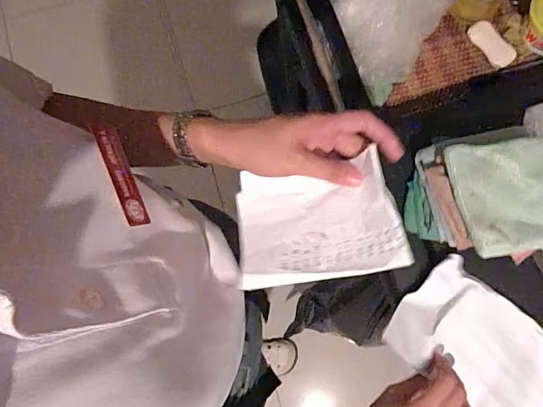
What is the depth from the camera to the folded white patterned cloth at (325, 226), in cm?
38.1
